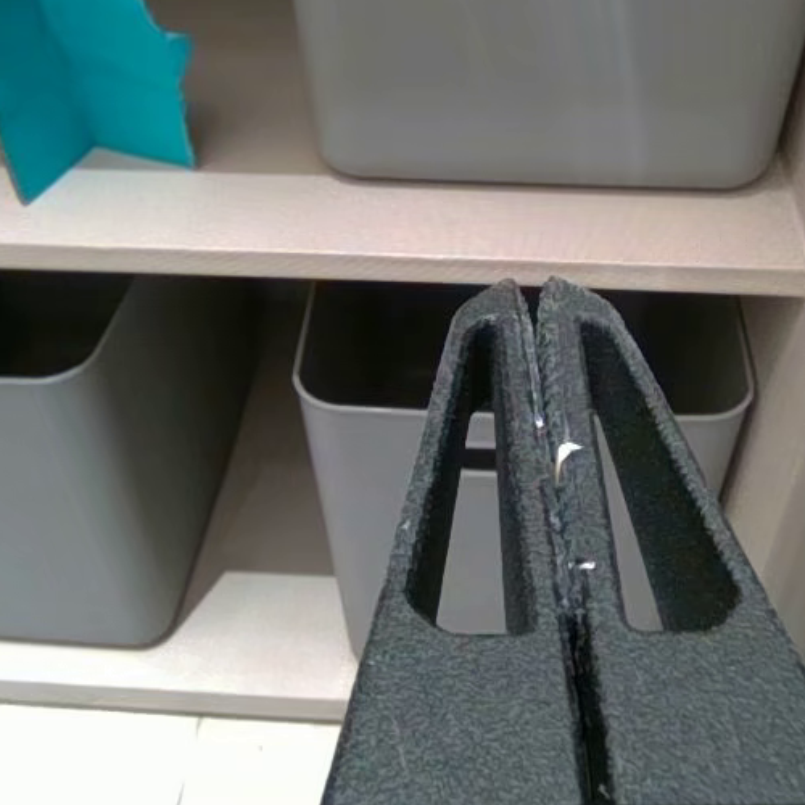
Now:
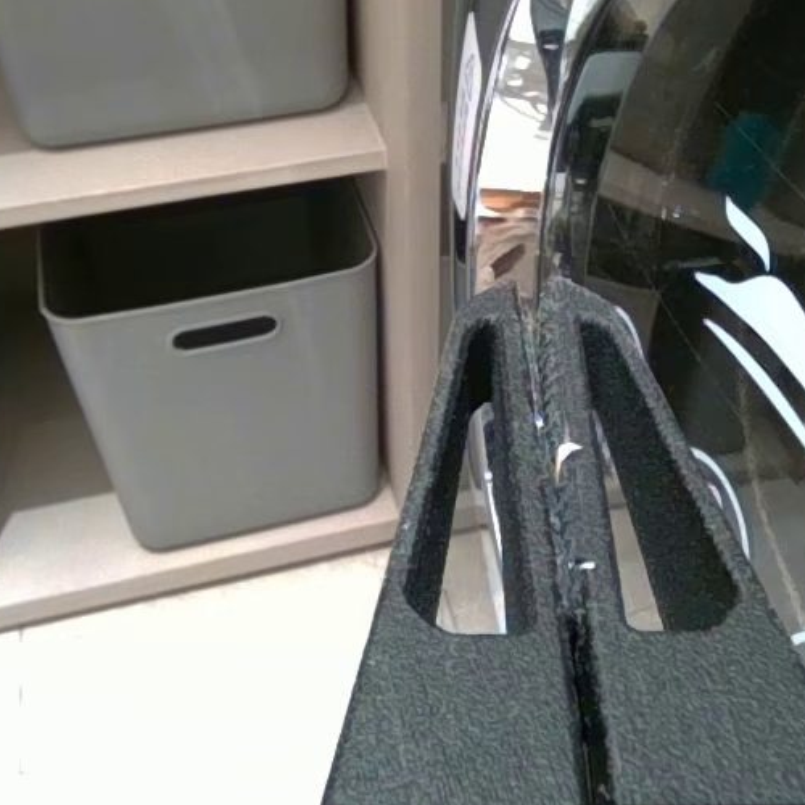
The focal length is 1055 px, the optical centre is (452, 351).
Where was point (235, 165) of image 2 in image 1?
[589, 250]
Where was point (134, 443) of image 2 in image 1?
[374, 556]
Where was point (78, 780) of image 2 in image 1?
out of view
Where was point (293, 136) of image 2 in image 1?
[679, 222]
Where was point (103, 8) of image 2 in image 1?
[458, 4]
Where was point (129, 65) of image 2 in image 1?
[475, 87]
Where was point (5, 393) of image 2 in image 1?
[254, 421]
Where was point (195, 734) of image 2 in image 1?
out of view
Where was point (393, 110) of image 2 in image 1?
out of view
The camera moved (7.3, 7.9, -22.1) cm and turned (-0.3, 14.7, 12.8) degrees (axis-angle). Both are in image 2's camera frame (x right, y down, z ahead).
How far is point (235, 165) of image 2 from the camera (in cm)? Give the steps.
Match in image 1: (589, 250)
Lens distortion: small
Corrected for the turn = (589, 250) rotated by (0.3, -14.7, -12.8) degrees = (292, 247)
Shift in y = 247 - 165 = 82 px
Pixels from centre = 247 - 351 = -104 px
Depth = (focal length · move down - pixels from centre · move ahead) / shift = (1055 · 7.9 - (-104) · (-22.1)) / 82 = (8334.5 - 2298.4) / 82 = 6036.1 / 82 = 73.6 cm
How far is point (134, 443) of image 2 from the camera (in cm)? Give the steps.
Match in image 1: (374, 556)
Lens distortion: small
Corrected for the turn = (374, 556) rotated by (0.3, -14.7, -12.8) degrees = (143, 604)
Shift in y = 604 - 443 = 161 px
Pixels from centre = 604 - 351 = 253 px
Depth = (focal length · move down - pixels from centre · move ahead) / shift = (1055 · 7.9 - 253 · (-22.1)) / 161 = (8334.5 - (-5591.3)) / 161 = 13925.8 / 161 = 86.5 cm
